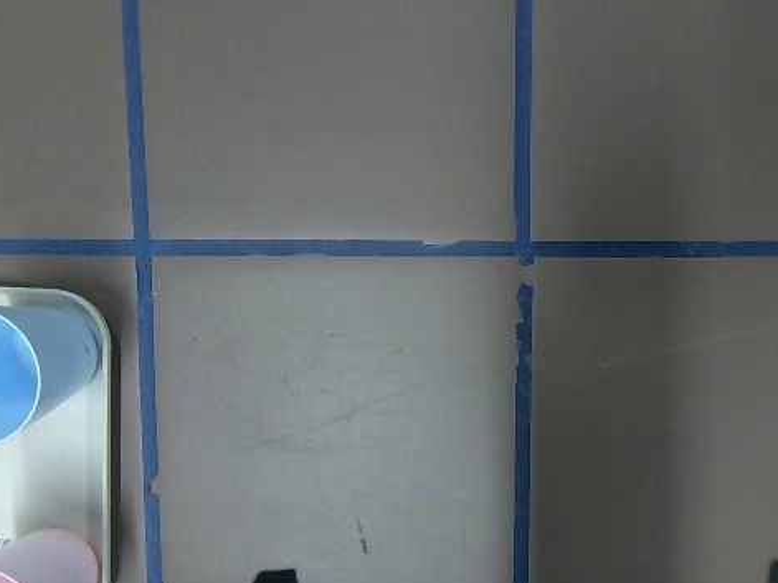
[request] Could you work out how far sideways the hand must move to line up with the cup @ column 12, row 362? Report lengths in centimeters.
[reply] Centering the tool tip on the cup @ column 12, row 362 calls for a sideways translation of 29.2 centimeters to the left.
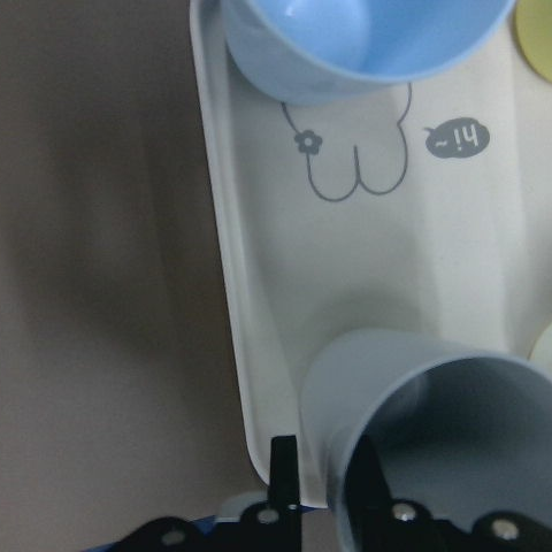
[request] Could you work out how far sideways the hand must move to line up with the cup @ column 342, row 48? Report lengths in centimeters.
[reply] Centering the tool tip on the cup @ column 342, row 48 calls for a sideways translation of 1.1 centimeters to the right.
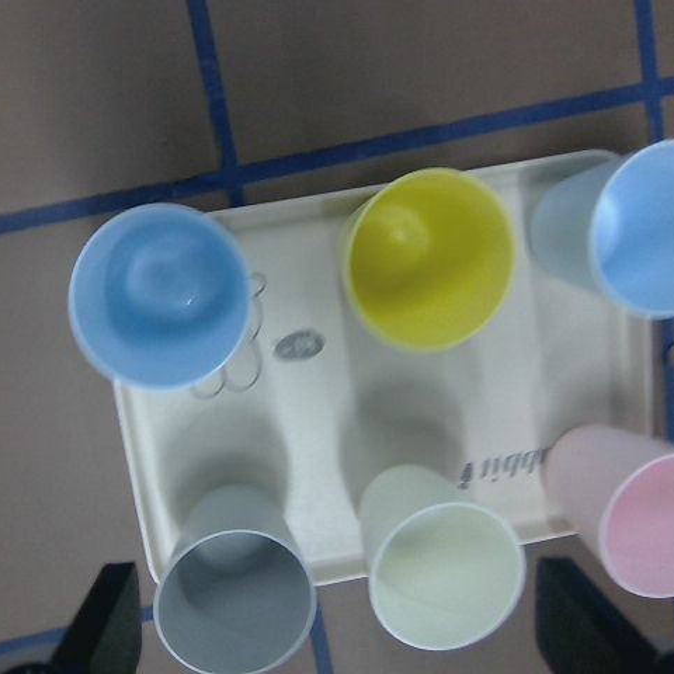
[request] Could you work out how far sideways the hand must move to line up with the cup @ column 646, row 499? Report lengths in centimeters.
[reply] Centering the tool tip on the cup @ column 646, row 499 calls for a sideways translation of 18.4 centimeters to the right.
